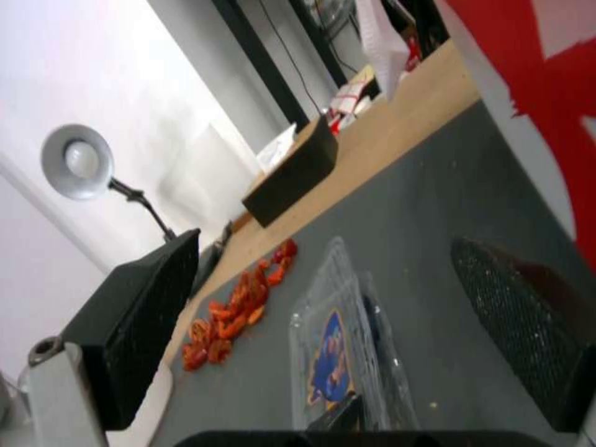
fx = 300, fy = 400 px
point (223, 183) further than 70 cm from cam
Return a boolean.
=> True
Looking at this photo, what's the depth of point (55, 316) in centimeters? No need to be exact. Digits only.
=> 127
How much distance lies between point (71, 342) and point (55, 316), point to point in centimeters? No need to be exact. Digits only.
=> 158
Could you check which is nearer to the camera, point (412, 268) or point (393, 130)?
=> point (412, 268)
what is distance between point (223, 183) and point (412, 268)
[centimeters] No need to be exact. Digits only.
=> 68
Checking: how far is point (190, 39) from my camera right now in centimeters? No need to be exact. Digits only.
=> 80
